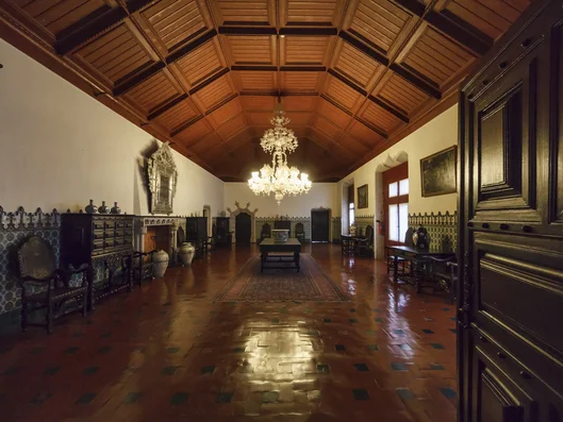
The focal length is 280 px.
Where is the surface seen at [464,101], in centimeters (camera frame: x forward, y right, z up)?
(141, 93, 56)

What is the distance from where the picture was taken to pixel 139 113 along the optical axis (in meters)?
6.29

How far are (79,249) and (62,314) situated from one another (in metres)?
0.88

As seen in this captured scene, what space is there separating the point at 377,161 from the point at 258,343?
7.60 metres

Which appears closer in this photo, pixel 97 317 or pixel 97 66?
pixel 97 317

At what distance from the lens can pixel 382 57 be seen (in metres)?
5.37

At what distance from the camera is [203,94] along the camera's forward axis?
23.8 ft

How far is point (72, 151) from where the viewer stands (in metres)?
4.42

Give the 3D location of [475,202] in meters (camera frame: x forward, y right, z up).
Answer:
(1.30, 0.91, 0.04)

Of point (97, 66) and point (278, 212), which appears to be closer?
point (97, 66)

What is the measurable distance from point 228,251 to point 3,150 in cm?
879

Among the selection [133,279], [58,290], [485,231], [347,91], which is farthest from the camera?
[347,91]

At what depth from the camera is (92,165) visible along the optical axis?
16.0 ft

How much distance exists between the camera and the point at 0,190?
3333mm

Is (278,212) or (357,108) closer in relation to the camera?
(357,108)

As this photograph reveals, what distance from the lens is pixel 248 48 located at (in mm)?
6087

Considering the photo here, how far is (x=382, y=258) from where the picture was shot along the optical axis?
9.05m

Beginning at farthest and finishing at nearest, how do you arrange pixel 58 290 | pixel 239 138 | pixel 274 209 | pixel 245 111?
pixel 274 209 → pixel 239 138 → pixel 245 111 → pixel 58 290

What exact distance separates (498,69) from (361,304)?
3.79 meters

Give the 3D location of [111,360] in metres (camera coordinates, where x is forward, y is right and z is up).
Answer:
(2.72, -1.60, -1.42)

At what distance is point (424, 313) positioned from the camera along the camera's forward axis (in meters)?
3.95

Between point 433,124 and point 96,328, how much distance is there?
21.8ft

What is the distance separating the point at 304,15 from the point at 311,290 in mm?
4950
